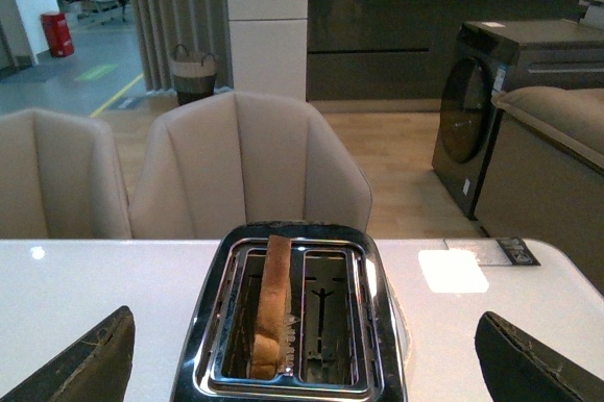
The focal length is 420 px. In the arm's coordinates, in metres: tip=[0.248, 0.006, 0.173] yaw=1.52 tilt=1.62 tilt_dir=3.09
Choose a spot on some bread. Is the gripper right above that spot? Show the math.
Bread: at (273, 303)
Where the gripper would land: below the picture
Gap right in the picture ≈ -0.009 m
Gap up in the picture ≈ 0.156 m
Picture right, in the arm's axes = (cos(yaw), sin(yaw)) = (cos(1.52), sin(1.52)) = (0.051, 0.999)
Picture up, in the arm's axes = (-sin(yaw), cos(yaw)) = (-0.999, 0.051)
Move = gap right × picture right + gap up × picture up = -0.009 × (0.051, 0.999) + 0.156 × (-0.999, 0.051) = (-0.156, -0.001) m
Target = tip + move = (0.248, 0.006) + (-0.156, -0.001) = (0.092, 0.005) m
Length of the move = √((-0.156)² + (-0.001)²) = 0.156 m
Lined up (within 0.02 m)? 0.156 ≥ 0.02, so no
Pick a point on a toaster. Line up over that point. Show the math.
Toaster: at (290, 394)
Where the gripper would land: below the picture
Gap right in the picture ≈ 0.000 m
Gap up in the picture ≈ 0.104 m
Picture right, in the arm's axes = (cos(yaw), sin(yaw)) = (cos(1.52), sin(1.52)) = (0.051, 0.999)
Picture up, in the arm's axes = (-sin(yaw), cos(yaw)) = (-0.999, 0.051)
Move = gap right × picture right + gap up × picture up = 0.000 × (0.051, 0.999) + 0.104 × (-0.999, 0.051) = (-0.104, 0.005) m
Target = tip + move = (0.248, 0.006) + (-0.104, 0.005) = (0.144, 0.011) m
Length of the move = √((-0.104)² + 0.005²) = 0.104 m
Lined up to begin with (within 0.02 m)? 0.104 ≥ 0.02, so no
